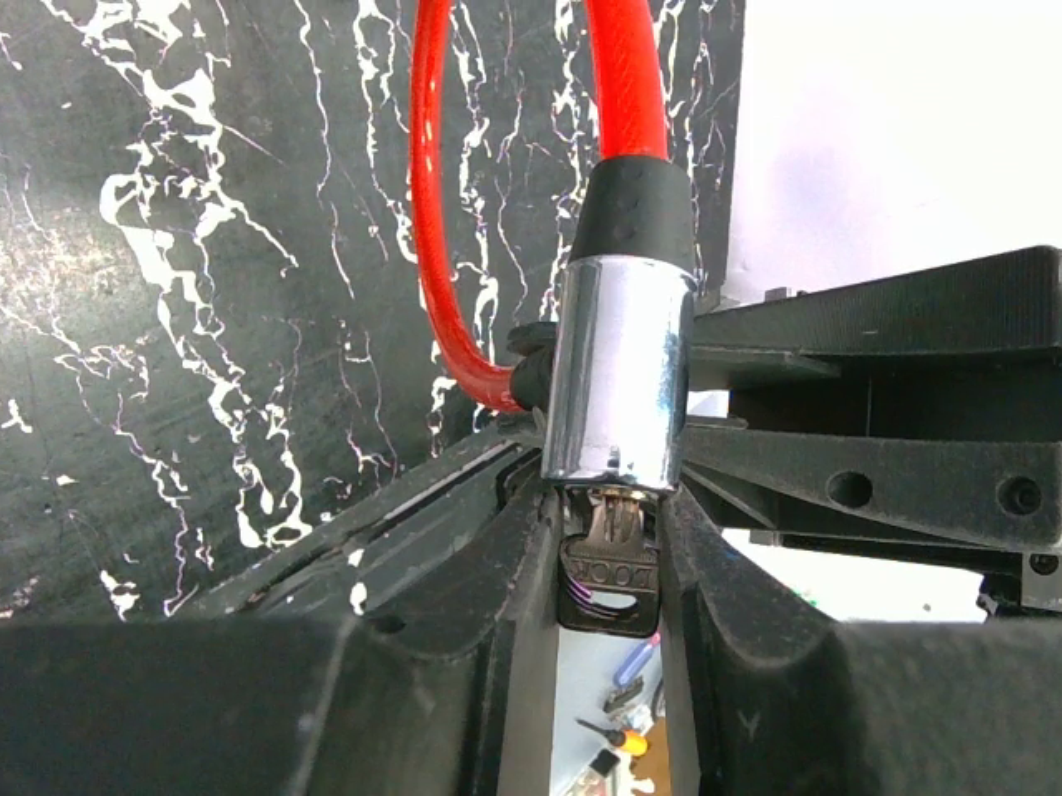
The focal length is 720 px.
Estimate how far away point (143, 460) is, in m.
0.332
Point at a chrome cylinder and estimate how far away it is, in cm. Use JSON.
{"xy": [626, 297], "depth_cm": 12.1}
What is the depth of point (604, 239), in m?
0.124
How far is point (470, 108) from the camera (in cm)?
42.3
